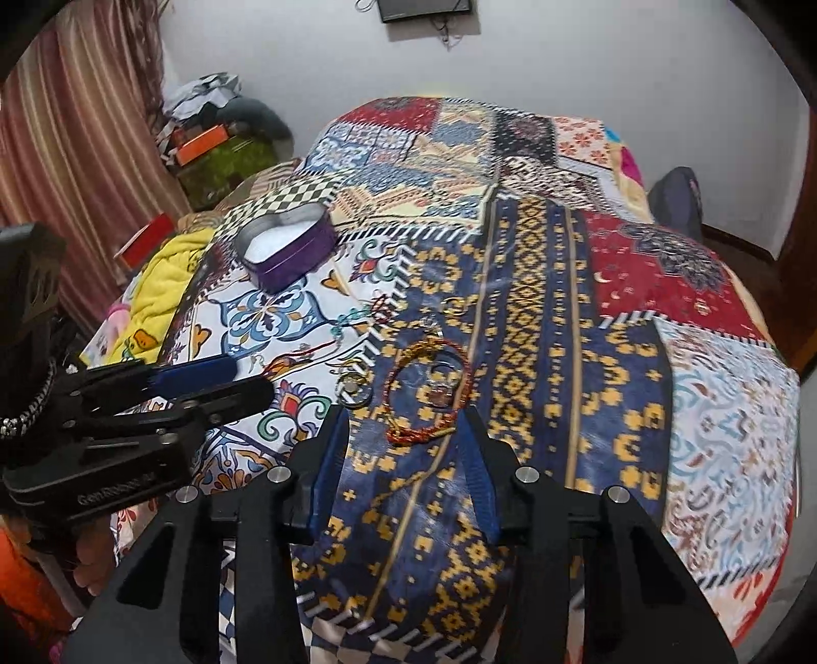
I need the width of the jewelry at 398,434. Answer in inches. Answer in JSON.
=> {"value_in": 2.0}
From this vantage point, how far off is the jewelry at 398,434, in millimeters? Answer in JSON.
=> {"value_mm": 170}
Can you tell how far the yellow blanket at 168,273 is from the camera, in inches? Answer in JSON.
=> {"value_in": 18.6}
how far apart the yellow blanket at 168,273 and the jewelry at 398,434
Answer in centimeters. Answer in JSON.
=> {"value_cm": 55.7}
